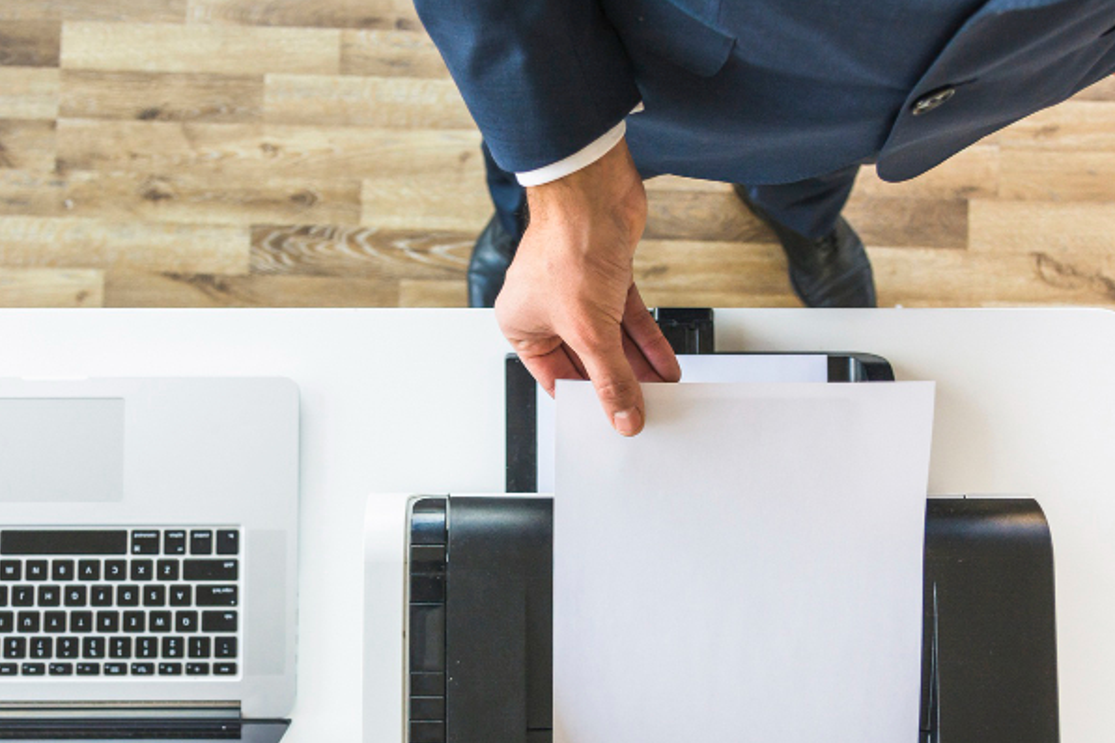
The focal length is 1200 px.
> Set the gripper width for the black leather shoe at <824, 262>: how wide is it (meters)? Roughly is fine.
Best guess: 0.09m.
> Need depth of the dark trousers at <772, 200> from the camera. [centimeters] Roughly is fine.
Looks like 112cm.
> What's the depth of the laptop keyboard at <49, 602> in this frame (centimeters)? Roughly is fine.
82cm from the camera.
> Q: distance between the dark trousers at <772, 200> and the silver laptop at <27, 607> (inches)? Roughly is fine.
I get 29in.
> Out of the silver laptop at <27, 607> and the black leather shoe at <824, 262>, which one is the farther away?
The black leather shoe, it's more distant.
